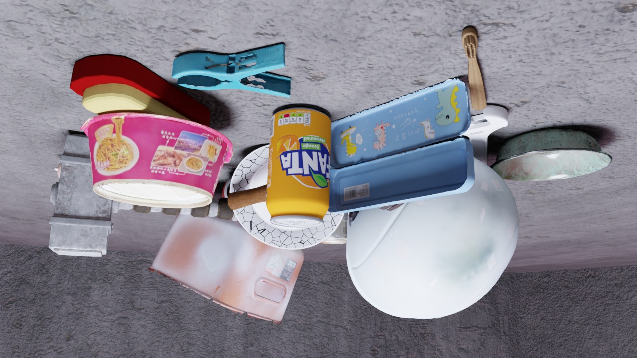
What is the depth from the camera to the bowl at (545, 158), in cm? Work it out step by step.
Opposite edges: (491, 166), (608, 154)
Physical span across the view ≈ 17.0 cm
Apparent span = √((608 - 491)² + (166 - 154)²) = 118 px
Focal length ≈ 460 px
Depth = focal length · physical span / apparent span = 460 · 17.0 / 118 = 66.3 cm
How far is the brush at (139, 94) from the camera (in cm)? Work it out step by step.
Opposite edges: (75, 93), (207, 108)
Physical span across the view ≈ 15.6 cm
Apparent span = √((207 - 75)² + (108 - 93)²) = 133 px
Depth = focal length · physical span / apparent span = 460 · 15.6 / 133 = 54.0 cm
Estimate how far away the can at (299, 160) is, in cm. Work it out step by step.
Opposite edges: (300, 107), (296, 227)
Physical span across the view ≈ 15.3 cm
Apparent span = √((300 - 296)² + (227 - 107)²) = 120 px
Depth = focal length · physical span / apparent span = 460 · 15.3 / 120 = 58.6 cm
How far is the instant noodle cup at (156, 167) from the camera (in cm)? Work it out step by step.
Opposite edges: (88, 142), (232, 153)
Physical span across the view ≈ 17.9 cm
Apparent span = √((232 - 88)² + (153 - 142)²) = 144 px
Depth = focal length · physical span / apparent span = 460 · 17.9 / 144 = 57.2 cm
